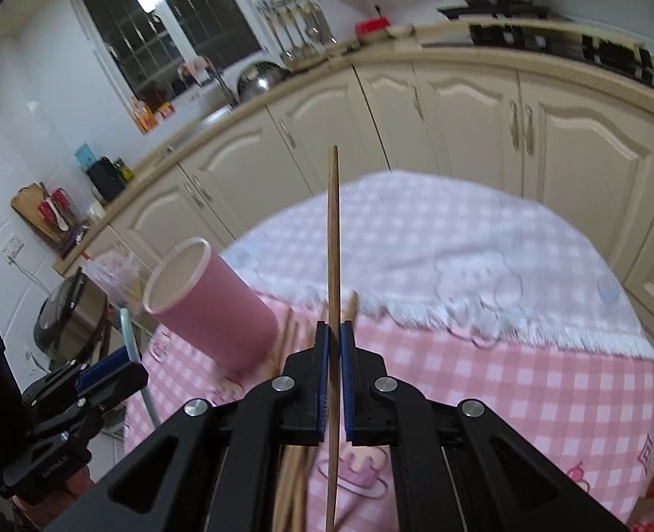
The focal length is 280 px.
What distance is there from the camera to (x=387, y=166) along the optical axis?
139.9cm

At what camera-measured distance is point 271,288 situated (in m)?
0.311

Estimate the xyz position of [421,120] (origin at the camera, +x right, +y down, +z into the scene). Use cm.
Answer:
(34.7, -53.7, 89.9)

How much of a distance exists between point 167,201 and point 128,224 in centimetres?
22.1

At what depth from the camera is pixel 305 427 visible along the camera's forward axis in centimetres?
6.7

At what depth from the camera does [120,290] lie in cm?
100.5

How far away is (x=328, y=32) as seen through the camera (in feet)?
4.260

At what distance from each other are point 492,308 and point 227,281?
0.213 meters

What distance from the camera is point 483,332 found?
0.607 feet

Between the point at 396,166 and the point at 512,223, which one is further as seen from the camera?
the point at 396,166

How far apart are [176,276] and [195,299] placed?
63 mm

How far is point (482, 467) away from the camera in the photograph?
43 millimetres

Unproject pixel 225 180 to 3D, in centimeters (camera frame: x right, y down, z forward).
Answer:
(-43.7, -36.0, 110.4)

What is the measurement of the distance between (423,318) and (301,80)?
1137 millimetres

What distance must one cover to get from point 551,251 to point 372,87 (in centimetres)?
111.1

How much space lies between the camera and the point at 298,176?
48.74 inches

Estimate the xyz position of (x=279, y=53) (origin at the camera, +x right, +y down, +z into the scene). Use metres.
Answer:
(-0.297, -1.270, 1.313)

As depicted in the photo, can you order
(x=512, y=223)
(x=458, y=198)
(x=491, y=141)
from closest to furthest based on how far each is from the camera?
(x=512, y=223) → (x=458, y=198) → (x=491, y=141)

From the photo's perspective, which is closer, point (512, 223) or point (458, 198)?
point (512, 223)

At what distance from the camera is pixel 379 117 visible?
1141 mm

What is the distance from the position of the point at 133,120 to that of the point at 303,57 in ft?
3.575

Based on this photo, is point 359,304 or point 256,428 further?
point 359,304

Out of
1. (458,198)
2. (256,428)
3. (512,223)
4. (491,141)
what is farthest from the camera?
(491,141)
